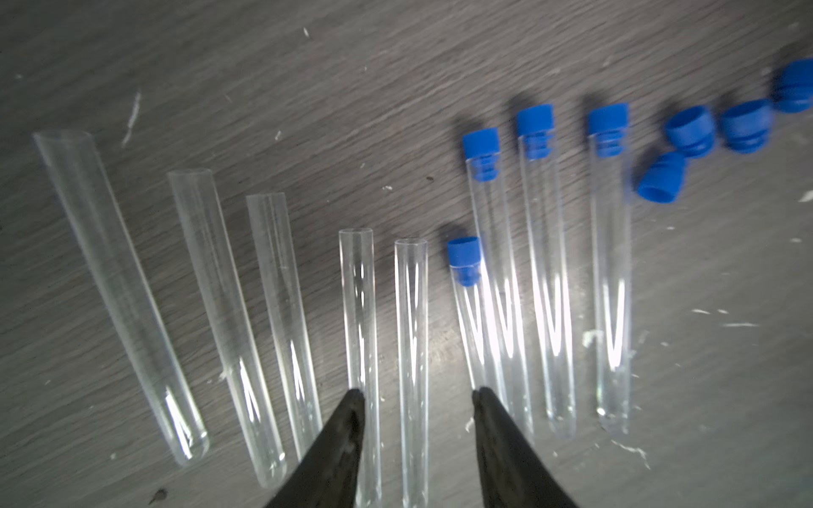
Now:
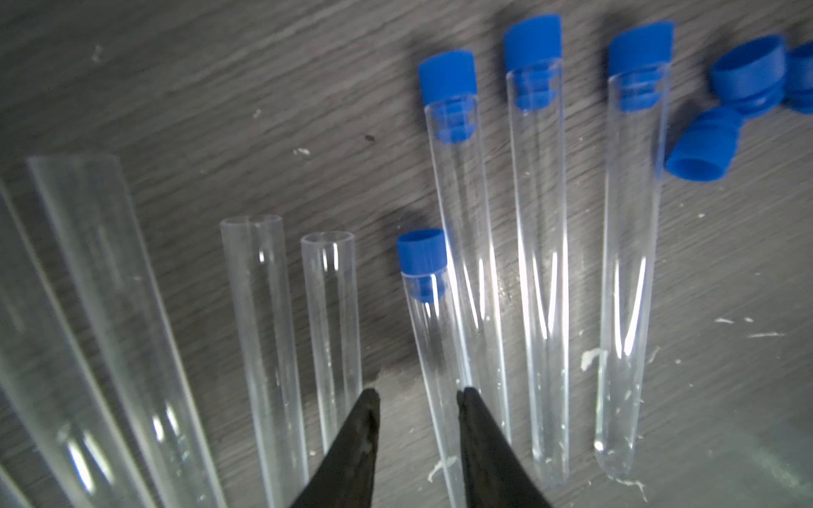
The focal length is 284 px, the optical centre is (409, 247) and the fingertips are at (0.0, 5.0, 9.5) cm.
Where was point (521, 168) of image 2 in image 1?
[530, 196]
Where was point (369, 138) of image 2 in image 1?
[430, 178]
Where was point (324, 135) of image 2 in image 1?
[402, 177]
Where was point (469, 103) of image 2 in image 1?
[494, 157]
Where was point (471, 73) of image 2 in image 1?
[495, 139]
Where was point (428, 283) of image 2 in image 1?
[468, 272]
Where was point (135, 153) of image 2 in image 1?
[291, 191]
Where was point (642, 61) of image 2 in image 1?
[609, 127]
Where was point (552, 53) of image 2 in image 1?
[547, 126]
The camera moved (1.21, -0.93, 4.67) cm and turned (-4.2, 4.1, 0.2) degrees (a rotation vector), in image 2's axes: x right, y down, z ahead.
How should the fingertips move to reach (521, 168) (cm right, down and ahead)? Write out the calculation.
In image 1: (530, 196)
Lens distortion: small
With the camera's turn undone = (530, 196) rotated by (4.2, -4.1, -0.2) degrees = (508, 176)
Shift in x = 508 - 521 = -13 px
Pixels from centre = 508 - 409 = 99 px
Depth = (focal length * move right - pixels from centre * move ahead) / shift = (284 * 1.21 - 99 * 4.67) / (-13) = (343.64 - 462.33) / (-13) = -118.69 / (-13) = 9.1 cm
Right of the camera ≈ 3.5 cm
Down from the camera ≈ -2.3 cm
From the fingertips = (right, down, depth) - fingertips = (3.5, -2.3, 9.1) - (0.0, 5.0, 9.5) = (3.5, -7.3, -0.4) cm
Between the fingers? no
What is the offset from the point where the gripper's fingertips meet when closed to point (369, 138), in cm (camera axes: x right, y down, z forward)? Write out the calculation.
In image 1: (430, 178)
Lens distortion: small
With the camera's turn undone = (430, 178) rotated by (4.2, -4.1, -0.2) degrees = (410, 156)
Shift in x = 410 - 369 = 41 px
Pixels from centre = 410 - 409 = 1 px
Depth = (focal length * move right - pixels from centre * move ahead) / shift = (284 * 1.21 - 1 * 4.67) / 41 = (343.64 - 4.67) / 41 = 338.97 / 41 = 8.3 cm
Right of the camera ≈ -1.2 cm
Down from the camera ≈ -3.0 cm
From the fingertips = (right, down, depth) - fingertips = (-1.2, -3.0, 8.3) - (0.0, 5.0, 9.5) = (-1.2, -8.0, -1.2) cm
Between the fingers? no
